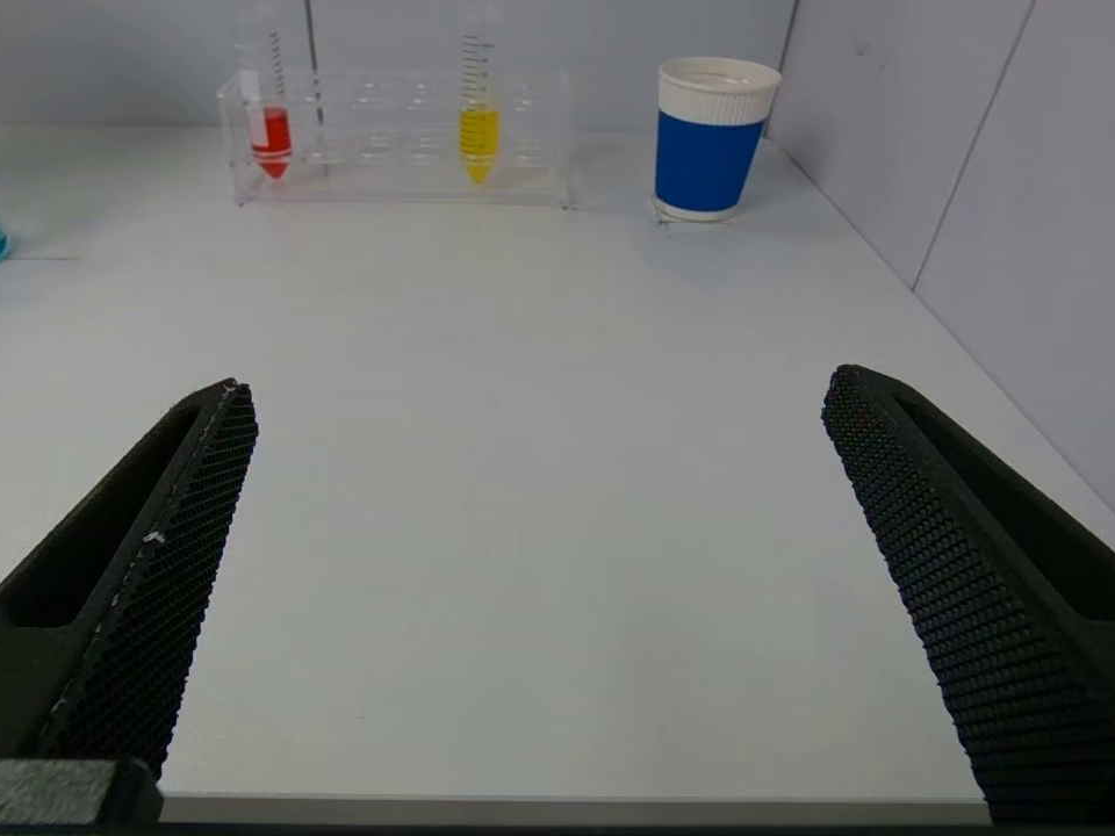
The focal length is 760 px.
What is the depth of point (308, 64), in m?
0.65
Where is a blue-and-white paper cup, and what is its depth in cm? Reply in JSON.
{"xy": [716, 94], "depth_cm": 46.0}
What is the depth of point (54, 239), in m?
0.49
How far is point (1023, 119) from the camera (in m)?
0.36
